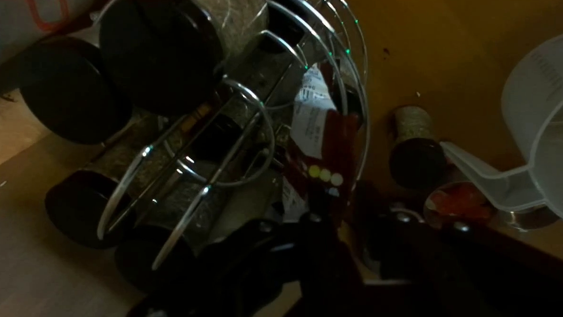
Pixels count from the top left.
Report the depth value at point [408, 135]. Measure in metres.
0.290 m
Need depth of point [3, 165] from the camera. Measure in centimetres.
21.5 cm
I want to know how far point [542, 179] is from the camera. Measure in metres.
0.252 m
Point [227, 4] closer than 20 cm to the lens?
Yes
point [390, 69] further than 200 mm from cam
Yes
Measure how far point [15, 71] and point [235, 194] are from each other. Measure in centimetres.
17.7 cm
